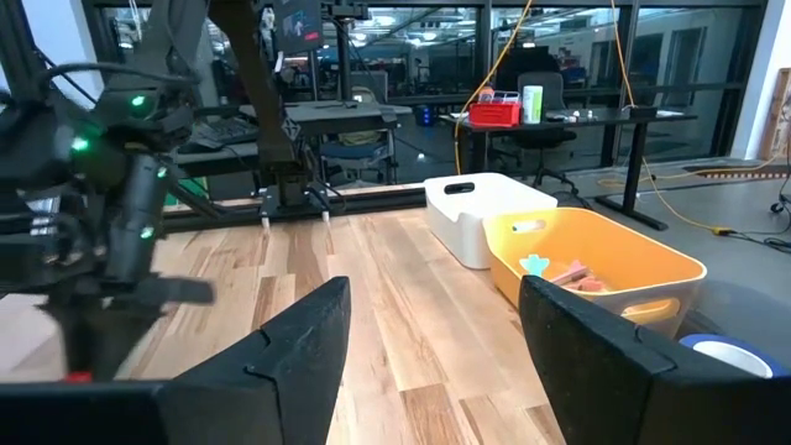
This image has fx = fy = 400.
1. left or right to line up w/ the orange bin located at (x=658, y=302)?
I'd say right.
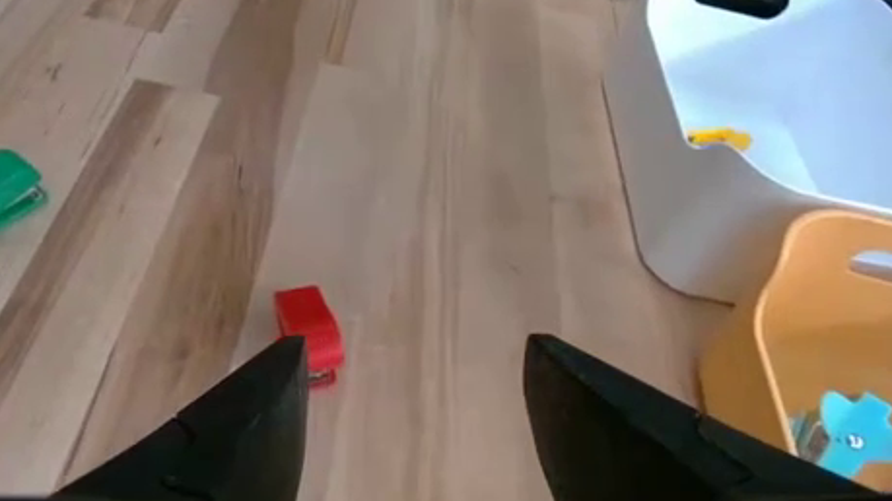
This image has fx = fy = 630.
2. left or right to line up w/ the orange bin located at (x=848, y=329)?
I'd say right.
